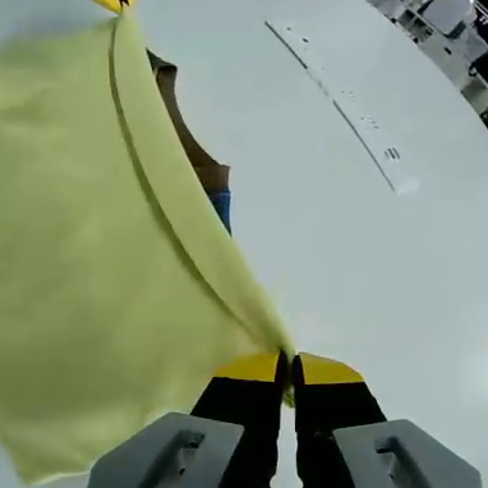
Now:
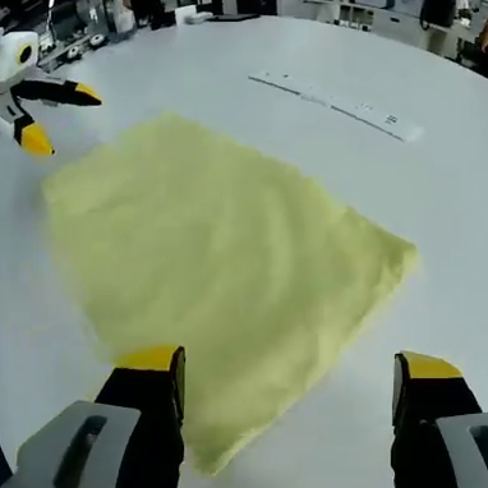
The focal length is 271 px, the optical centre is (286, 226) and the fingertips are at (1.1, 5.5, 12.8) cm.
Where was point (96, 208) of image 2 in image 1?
[2, 114]
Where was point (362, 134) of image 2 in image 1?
[350, 154]
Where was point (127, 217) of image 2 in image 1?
[25, 142]
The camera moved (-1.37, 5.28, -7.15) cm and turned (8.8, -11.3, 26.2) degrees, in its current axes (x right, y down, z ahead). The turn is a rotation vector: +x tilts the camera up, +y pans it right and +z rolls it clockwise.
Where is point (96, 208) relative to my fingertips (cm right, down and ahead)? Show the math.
Match in image 1: (2, 114)
Lens distortion: too large to triangulate
Estimated depth ≈ 23.3 cm
Right of the camera ≈ -19.9 cm
Down from the camera ≈ -1.9 cm
Offset = (right, down, depth) − fingertips = (-19.9, -1.9, 23.3) − (1.1, 5.5, 12.8) = (-21.0, -7.4, 10.5) cm
Would closing now pinch that exact spot? no
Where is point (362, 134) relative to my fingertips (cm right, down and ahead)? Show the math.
Match in image 1: (350, 154)
Lens distortion: too large to triangulate
Estimated depth ≈ 30.4 cm
Right of the camera ≈ 9.1 cm
Down from the camera ≈ -11.1 cm
Offset = (right, down, depth) − fingertips = (9.1, -11.1, 30.4) − (1.1, 5.5, 12.8) = (8.0, -16.6, 17.6) cm
Would closing now pinch that exact spot? no
